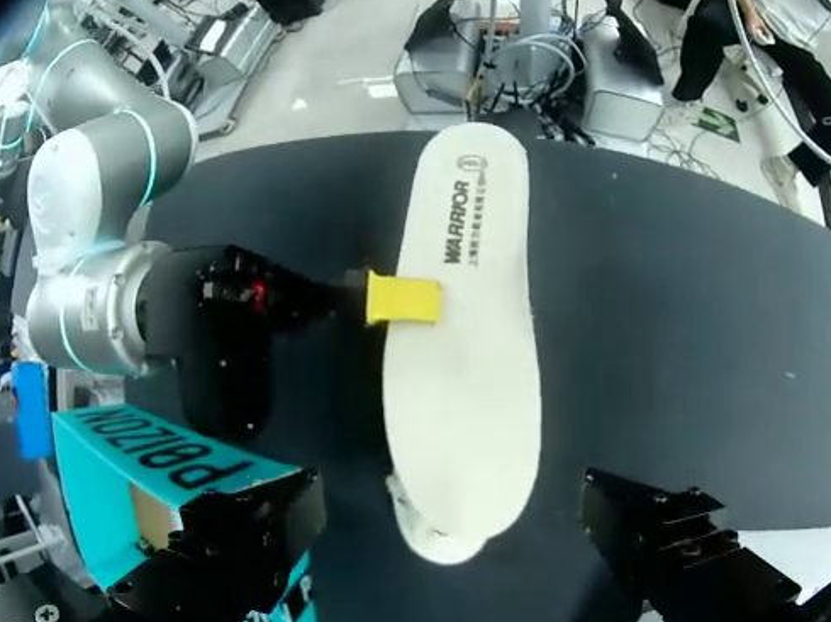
### Can I get the width of the whole insole at (465, 326)?
7.9 cm

### Where along the depth axis is the whole insole at (465, 326), counting from the camera?
18.5 cm

